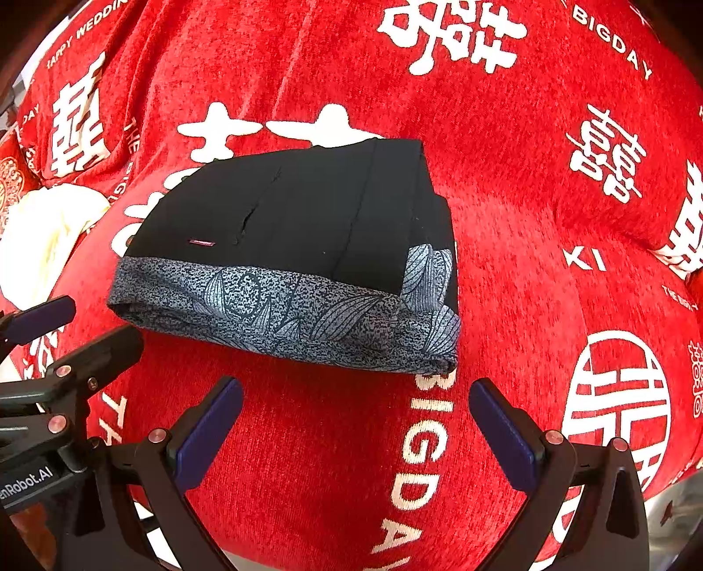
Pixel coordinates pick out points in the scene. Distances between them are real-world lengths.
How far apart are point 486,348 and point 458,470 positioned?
103 millimetres

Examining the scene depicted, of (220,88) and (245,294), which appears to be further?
(220,88)

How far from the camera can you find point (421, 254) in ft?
0.57

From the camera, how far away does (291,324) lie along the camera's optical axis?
0.511 feet

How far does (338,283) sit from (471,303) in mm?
135

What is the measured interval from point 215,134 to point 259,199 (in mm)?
255

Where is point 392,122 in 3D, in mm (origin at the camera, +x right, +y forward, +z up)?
(50, 293, 226)

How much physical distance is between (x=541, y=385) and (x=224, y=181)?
0.35 metres

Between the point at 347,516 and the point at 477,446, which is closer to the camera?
the point at 347,516

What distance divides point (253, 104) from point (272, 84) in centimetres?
4.2

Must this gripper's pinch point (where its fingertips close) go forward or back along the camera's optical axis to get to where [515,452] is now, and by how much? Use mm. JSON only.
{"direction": "back", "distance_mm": 65}

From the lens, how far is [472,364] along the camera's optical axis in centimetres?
20.0

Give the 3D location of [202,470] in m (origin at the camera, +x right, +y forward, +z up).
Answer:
(-0.050, 0.066, -0.057)

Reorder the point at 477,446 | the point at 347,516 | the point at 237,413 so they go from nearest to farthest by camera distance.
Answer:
the point at 237,413, the point at 347,516, the point at 477,446

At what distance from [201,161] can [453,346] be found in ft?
1.44

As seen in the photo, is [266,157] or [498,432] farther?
[266,157]

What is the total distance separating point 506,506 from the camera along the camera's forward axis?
14.3cm

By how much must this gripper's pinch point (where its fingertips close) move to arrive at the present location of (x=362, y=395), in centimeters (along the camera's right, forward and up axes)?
(0.5, 5.7, -3.3)

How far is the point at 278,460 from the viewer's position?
162 millimetres

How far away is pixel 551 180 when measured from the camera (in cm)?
31.4

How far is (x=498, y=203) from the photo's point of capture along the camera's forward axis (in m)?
0.33

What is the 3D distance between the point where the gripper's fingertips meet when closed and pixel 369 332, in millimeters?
23

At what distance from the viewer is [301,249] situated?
0.17 m

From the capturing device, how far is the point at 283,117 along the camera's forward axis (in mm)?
304

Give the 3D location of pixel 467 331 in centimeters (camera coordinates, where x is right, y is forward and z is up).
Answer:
(9.6, 21.5, -2.8)

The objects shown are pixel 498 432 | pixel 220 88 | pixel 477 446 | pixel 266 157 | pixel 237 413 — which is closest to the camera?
pixel 498 432

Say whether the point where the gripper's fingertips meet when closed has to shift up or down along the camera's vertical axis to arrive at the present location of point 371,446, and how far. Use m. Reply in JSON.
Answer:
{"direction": "down", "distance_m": 0.066}
